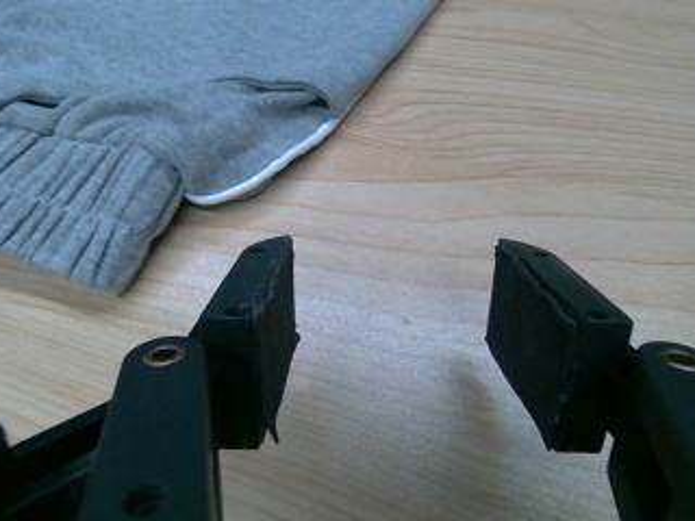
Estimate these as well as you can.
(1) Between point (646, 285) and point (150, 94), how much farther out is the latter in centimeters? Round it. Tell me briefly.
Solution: 3 cm farther.
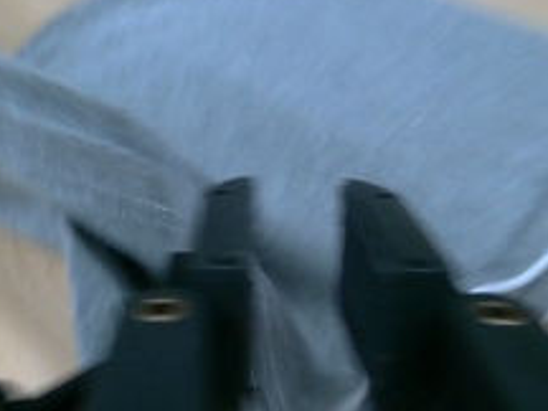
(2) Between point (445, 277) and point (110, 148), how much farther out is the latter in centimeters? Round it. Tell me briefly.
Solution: 10 cm farther.
